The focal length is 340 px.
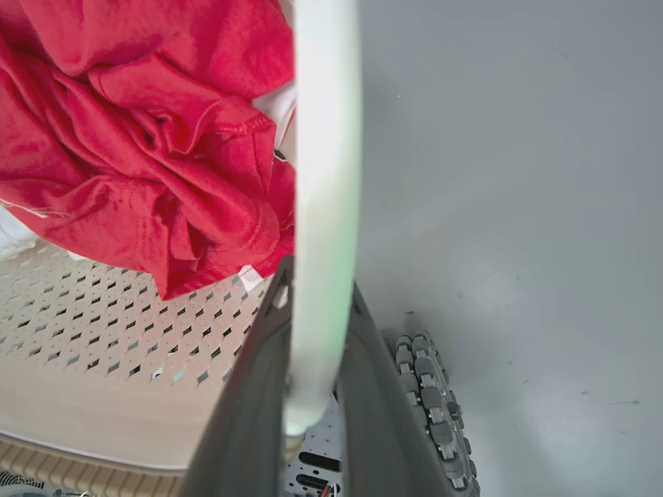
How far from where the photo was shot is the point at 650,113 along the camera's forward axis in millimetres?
392

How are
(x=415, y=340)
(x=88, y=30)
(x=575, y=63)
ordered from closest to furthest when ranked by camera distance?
(x=88, y=30) < (x=575, y=63) < (x=415, y=340)

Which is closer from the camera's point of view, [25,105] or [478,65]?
[25,105]

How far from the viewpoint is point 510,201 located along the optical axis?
43.7 centimetres

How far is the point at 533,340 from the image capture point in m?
0.491

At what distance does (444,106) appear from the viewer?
1.360 feet

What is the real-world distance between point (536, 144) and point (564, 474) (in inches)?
20.51

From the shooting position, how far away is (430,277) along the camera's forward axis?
482 millimetres

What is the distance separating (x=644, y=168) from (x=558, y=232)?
116 millimetres

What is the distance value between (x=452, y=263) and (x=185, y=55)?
0.407m

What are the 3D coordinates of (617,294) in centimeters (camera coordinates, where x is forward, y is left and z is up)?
(45.4, -36.7, -5.9)

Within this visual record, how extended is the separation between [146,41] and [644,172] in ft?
1.719

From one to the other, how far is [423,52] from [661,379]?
54.6cm

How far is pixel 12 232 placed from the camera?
7.33 inches

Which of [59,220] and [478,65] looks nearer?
[59,220]

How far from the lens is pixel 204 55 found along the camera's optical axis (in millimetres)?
160

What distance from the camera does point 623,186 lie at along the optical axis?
16.51 inches

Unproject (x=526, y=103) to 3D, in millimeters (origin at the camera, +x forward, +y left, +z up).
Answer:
(405, -225, 168)

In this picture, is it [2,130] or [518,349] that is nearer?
[2,130]

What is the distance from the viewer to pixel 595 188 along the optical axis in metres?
0.424

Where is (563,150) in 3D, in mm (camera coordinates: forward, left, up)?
(416, -273, 116)

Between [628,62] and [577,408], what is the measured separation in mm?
461

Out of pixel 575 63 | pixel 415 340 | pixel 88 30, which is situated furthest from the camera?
pixel 415 340
